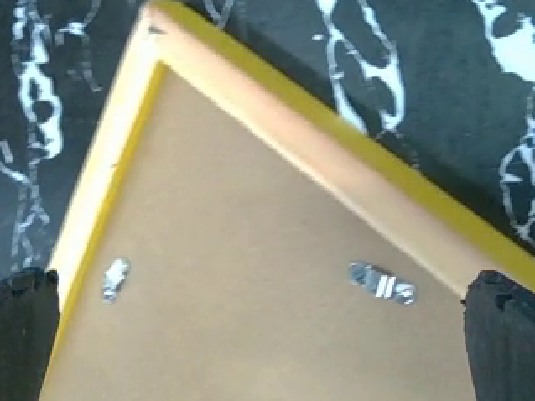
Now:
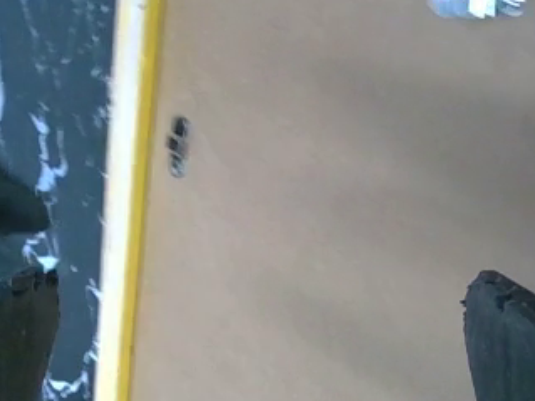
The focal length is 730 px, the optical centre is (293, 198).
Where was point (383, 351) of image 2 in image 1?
out of view
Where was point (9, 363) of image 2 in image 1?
on the gripper
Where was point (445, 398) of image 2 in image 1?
out of view
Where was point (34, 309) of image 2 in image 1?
on the gripper
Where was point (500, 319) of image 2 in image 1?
on the gripper
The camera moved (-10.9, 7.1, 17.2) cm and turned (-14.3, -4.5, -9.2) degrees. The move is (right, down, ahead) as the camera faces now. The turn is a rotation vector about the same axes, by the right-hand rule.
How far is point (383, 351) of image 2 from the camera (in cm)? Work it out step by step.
In image 1: out of view, so can't triangulate
Depth by eye ≈ 22.1 cm
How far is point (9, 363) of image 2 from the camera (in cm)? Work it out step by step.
In image 1: it moves with the camera, so can't triangulate
Depth by eye ≈ 12.3 cm
